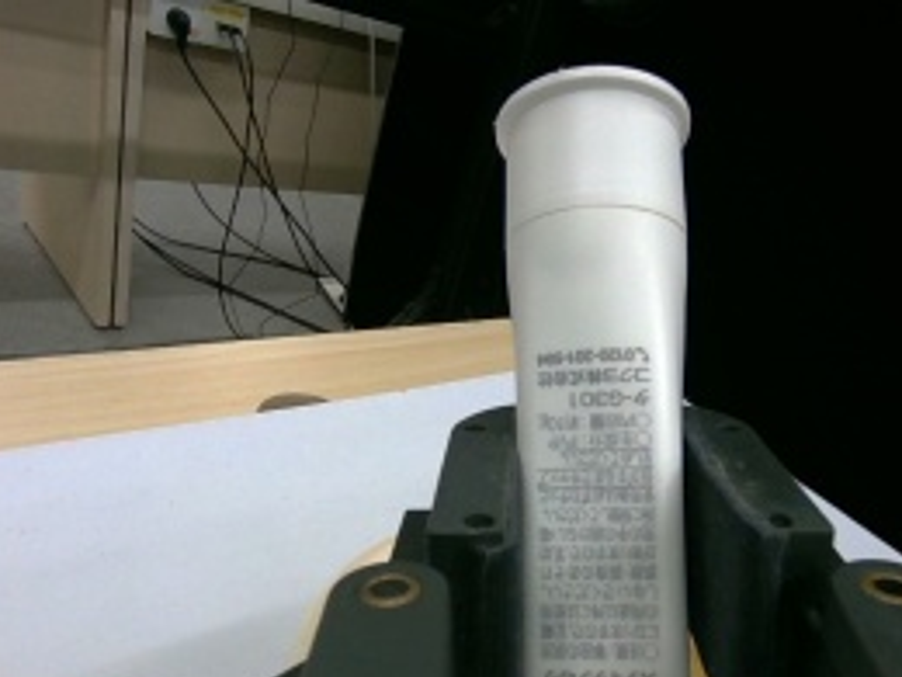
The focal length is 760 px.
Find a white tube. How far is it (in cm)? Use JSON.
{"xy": [591, 123], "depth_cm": 9.7}
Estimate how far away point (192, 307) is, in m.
1.792
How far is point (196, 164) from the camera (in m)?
1.535
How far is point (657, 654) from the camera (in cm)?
8.6
